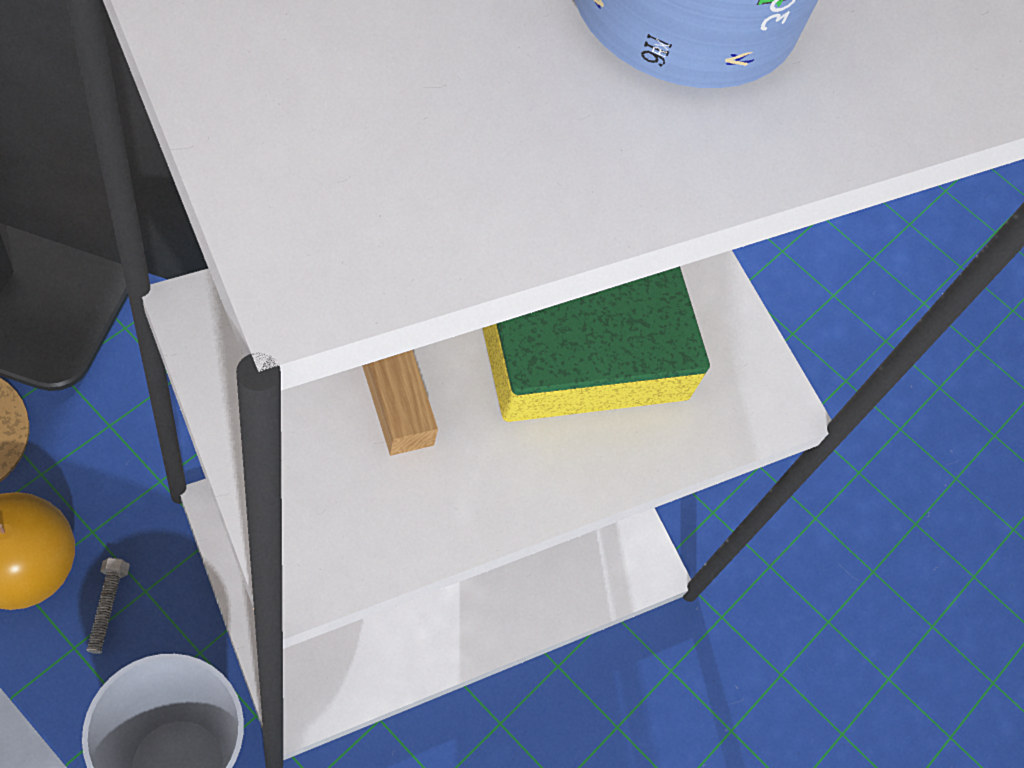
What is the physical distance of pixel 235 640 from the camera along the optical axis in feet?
2.735

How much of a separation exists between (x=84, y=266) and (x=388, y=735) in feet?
1.374

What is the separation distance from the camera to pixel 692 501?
37.46 inches

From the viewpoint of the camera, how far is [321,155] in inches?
14.67

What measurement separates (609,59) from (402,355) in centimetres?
25.2

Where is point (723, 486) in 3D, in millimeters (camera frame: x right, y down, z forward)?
(162, 79, 961)

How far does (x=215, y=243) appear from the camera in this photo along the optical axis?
13.89 inches

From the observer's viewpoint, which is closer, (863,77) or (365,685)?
(863,77)

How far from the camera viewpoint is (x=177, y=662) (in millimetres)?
736

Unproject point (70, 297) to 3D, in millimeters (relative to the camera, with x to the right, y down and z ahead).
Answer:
(-329, -64, 936)

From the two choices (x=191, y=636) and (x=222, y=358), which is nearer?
(x=222, y=358)

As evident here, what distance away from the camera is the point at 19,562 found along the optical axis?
785mm

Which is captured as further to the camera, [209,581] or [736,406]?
[209,581]

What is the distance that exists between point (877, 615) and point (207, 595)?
48.6 cm

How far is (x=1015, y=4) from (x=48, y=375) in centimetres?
69.9

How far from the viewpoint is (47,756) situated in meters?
1.638

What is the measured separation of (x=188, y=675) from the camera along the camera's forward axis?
751 mm
